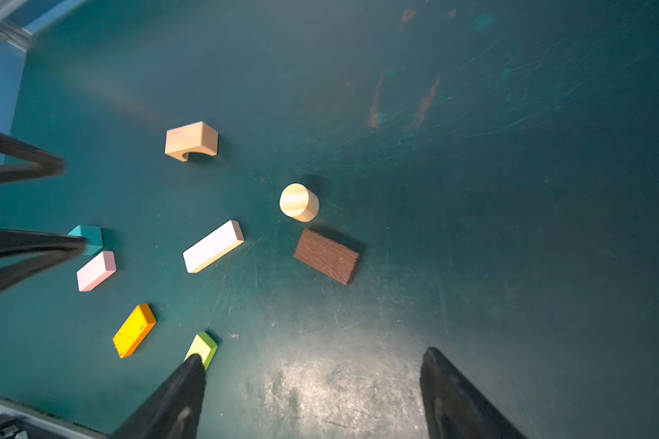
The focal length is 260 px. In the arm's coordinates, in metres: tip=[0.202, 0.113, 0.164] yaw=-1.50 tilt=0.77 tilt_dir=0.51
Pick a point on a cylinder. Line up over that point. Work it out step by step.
Cylinder: pixel (298, 201)
Spot straight below the gripper: (370, 311)
Gap right in the picture: about -0.056 m
Gap up in the picture: about 0.094 m
Picture right, in the arm's axes = (cos(yaw), sin(yaw)) = (cos(-1.50), sin(-1.50)) = (0.071, -0.997)
Picture up, in the arm's axes = (-sin(yaw), cos(yaw)) = (0.997, 0.071)
Move = gap right * picture right + gap up * picture up = -0.056 * (0.071, -0.997) + 0.094 * (0.997, 0.071) = (0.090, 0.063) m
Target = tip + move = (0.202, 0.113) + (0.090, 0.063) = (0.292, 0.176) m
Distance to move = sqrt(0.090^2 + 0.063^2) = 0.110 m
Lined up before the move (within 0.02 m)? 0.110 >= 0.02, so no
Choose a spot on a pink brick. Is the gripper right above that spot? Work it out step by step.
Pink brick: pixel (96, 270)
Spot straight below the gripper: (370, 311)
Gap right in the picture: about -0.376 m
Gap up in the picture: about 0.040 m
Picture right, in the arm's axes = (cos(yaw), sin(yaw)) = (cos(-1.50), sin(-1.50)) = (0.071, -0.997)
Picture up, in the arm's axes = (-sin(yaw), cos(yaw)) = (0.997, 0.071)
Move = gap right * picture right + gap up * picture up = -0.376 * (0.071, -0.997) + 0.040 * (0.997, 0.071) = (0.013, 0.378) m
Target = tip + move = (0.202, 0.113) + (0.013, 0.378) = (0.215, 0.491) m
Distance to move = sqrt(0.013^2 + 0.378^2) = 0.378 m
Lined up (within 0.02 m)? 0.378 >= 0.02, so no
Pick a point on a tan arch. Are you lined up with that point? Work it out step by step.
Tan arch: pixel (191, 140)
Spot straight below the gripper: (370, 311)
Gap right in the picture: about -0.198 m
Gap up in the picture: about 0.181 m
Picture right, in the arm's axes = (cos(yaw), sin(yaw)) = (cos(-1.50), sin(-1.50)) = (0.071, -0.997)
Picture up, in the arm's axes = (-sin(yaw), cos(yaw)) = (0.997, 0.071)
Move = gap right * picture right + gap up * picture up = -0.198 * (0.071, -0.997) + 0.181 * (0.997, 0.071) = (0.166, 0.210) m
Target = tip + move = (0.202, 0.113) + (0.166, 0.210) = (0.368, 0.323) m
Distance to move = sqrt(0.166^2 + 0.210^2) = 0.268 m
Lined up (within 0.02 m)? 0.268 >= 0.02, so no
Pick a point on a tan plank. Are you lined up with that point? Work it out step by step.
Tan plank: pixel (212, 246)
Spot straight below the gripper: (370, 311)
Gap right in the picture: about -0.173 m
Gap up in the picture: about 0.061 m
Picture right, in the arm's axes = (cos(yaw), sin(yaw)) = (cos(-1.50), sin(-1.50)) = (0.071, -0.997)
Picture up, in the arm's axes = (-sin(yaw), cos(yaw)) = (0.997, 0.071)
Move = gap right * picture right + gap up * picture up = -0.173 * (0.071, -0.997) + 0.061 * (0.997, 0.071) = (0.049, 0.177) m
Target = tip + move = (0.202, 0.113) + (0.049, 0.177) = (0.251, 0.290) m
Distance to move = sqrt(0.049^2 + 0.177^2) = 0.184 m
Lined up (within 0.02 m)? 0.184 >= 0.02, so no
